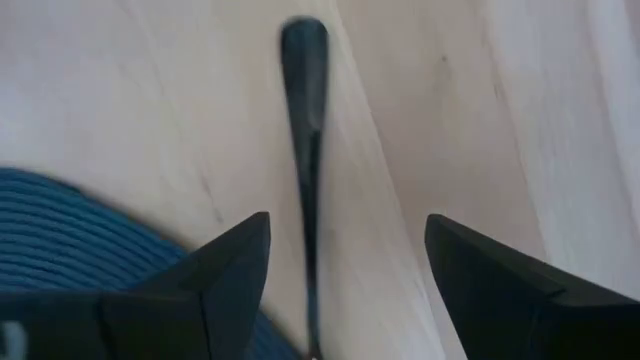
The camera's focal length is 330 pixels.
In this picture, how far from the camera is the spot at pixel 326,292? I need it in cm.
It's 14.5 cm away.
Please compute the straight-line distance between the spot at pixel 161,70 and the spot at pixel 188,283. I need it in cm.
Best guess: 12.2 cm.
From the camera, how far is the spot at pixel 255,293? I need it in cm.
It's 8.7 cm away.
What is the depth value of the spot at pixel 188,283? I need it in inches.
Around 2.4 in.
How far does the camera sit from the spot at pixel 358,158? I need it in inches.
It's roughly 5.6 in from the lens.
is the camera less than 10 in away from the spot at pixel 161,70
Yes
